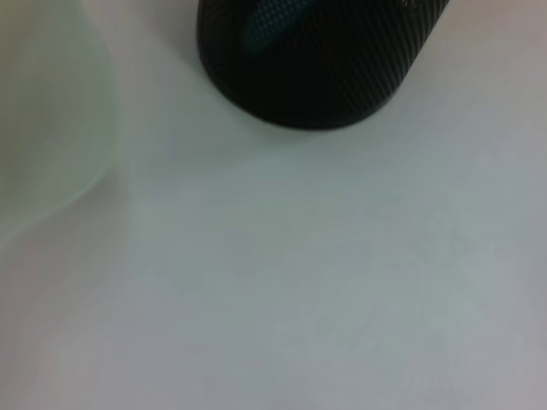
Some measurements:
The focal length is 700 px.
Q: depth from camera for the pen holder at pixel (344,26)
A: About 20.9 cm
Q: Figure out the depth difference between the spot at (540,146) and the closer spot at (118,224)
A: About 4.0 cm
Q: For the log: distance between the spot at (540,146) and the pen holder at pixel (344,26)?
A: About 9.9 cm
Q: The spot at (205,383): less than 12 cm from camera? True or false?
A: False
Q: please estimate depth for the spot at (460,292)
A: About 23.4 cm
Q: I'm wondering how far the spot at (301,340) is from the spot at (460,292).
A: About 5.6 cm
